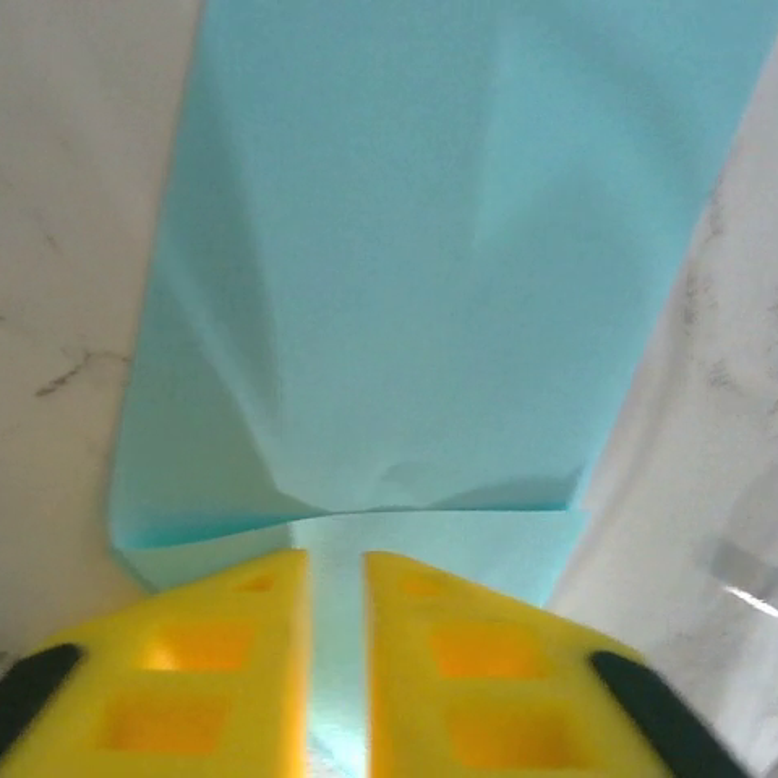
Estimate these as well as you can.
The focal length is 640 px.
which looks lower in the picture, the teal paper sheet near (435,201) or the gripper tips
the gripper tips
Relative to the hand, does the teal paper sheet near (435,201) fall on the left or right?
right
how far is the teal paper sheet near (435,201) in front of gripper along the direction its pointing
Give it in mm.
17 millimetres
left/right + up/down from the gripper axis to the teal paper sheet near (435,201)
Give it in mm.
right 13 millimetres, up 53 millimetres
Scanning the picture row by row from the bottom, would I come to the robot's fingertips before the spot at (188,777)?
no
